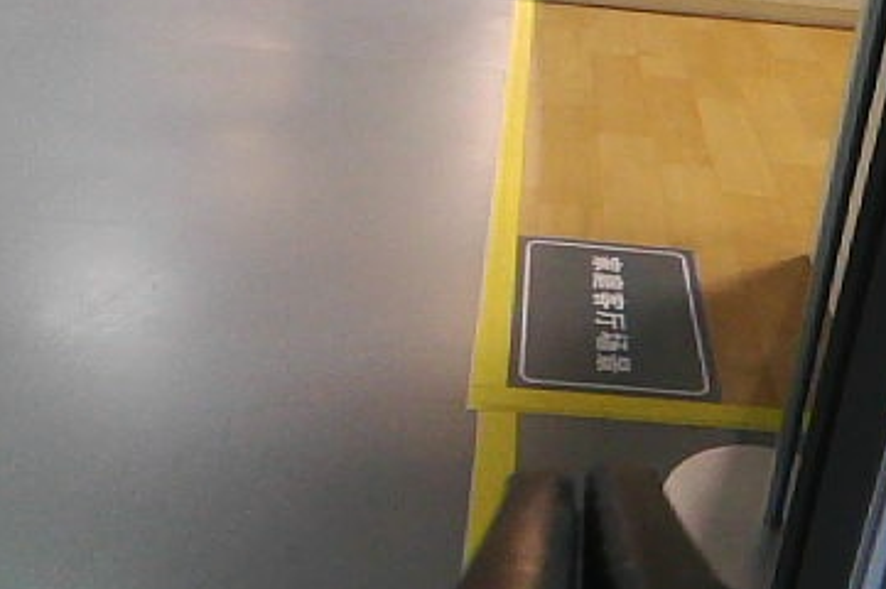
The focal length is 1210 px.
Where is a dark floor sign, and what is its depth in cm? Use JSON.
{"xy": [612, 317], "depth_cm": 192.2}
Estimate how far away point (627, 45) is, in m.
3.141
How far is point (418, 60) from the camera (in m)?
2.876
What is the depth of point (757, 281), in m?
2.074
